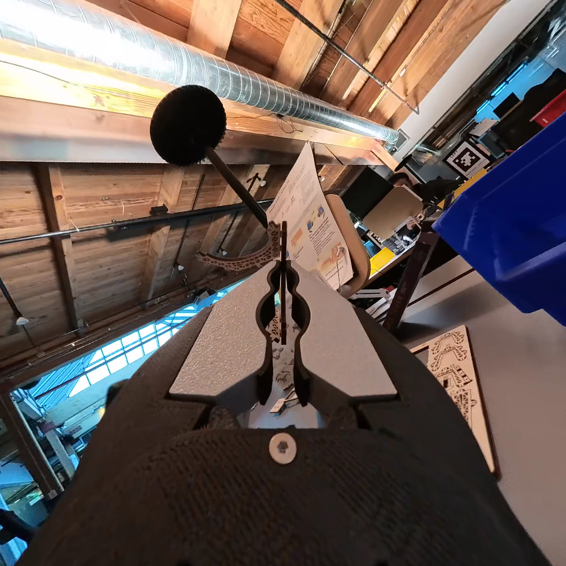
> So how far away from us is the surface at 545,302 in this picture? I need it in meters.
About 0.140 meters.
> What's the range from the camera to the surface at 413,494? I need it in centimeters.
About 4.3 centimeters.
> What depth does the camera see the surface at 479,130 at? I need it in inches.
About 117.8 inches.
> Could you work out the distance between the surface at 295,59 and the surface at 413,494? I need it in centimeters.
About 391.2 centimeters.
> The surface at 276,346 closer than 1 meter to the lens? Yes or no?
Yes.
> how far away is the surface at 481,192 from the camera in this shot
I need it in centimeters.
About 34.5 centimeters.
